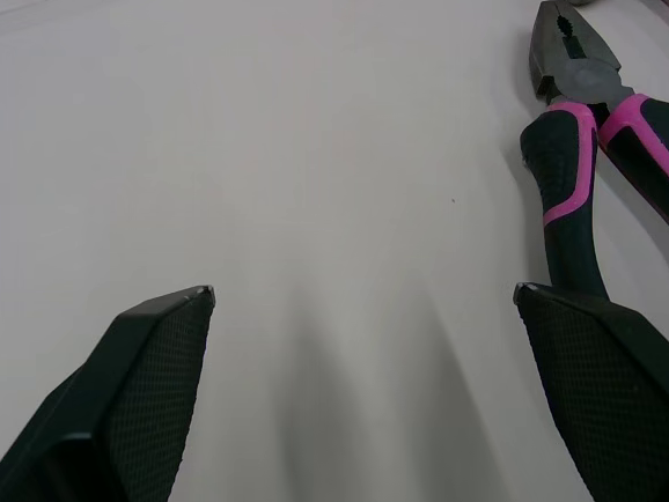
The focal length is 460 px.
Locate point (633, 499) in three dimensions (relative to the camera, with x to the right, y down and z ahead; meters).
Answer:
(0.043, 0.036, 0.064)

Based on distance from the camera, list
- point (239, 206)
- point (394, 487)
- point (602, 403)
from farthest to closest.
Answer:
1. point (239, 206)
2. point (394, 487)
3. point (602, 403)

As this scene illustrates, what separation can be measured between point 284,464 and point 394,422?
0.04 meters

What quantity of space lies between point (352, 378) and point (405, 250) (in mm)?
48

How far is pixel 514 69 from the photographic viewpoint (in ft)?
0.64

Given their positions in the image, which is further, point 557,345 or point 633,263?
point 633,263

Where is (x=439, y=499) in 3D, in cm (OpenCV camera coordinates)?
(2.9, 6.8, 12.3)

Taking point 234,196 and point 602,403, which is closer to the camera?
point 602,403

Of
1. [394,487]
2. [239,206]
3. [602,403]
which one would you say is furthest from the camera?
[239,206]

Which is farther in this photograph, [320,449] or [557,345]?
[320,449]

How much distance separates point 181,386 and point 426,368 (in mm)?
83

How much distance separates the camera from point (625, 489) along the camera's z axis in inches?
2.57

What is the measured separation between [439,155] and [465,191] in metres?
0.02

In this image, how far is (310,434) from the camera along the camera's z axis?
0.446 ft

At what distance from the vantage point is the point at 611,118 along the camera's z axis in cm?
15.5

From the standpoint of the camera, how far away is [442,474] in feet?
0.41

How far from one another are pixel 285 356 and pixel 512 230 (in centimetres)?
9.0

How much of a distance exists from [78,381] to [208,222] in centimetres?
11.8

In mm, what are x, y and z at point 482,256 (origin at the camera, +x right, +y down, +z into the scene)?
(50, 2, 156)

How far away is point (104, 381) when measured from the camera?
60mm

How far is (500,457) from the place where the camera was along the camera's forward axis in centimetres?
12.6

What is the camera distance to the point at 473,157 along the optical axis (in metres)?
0.18

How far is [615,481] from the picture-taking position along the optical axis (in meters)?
0.07
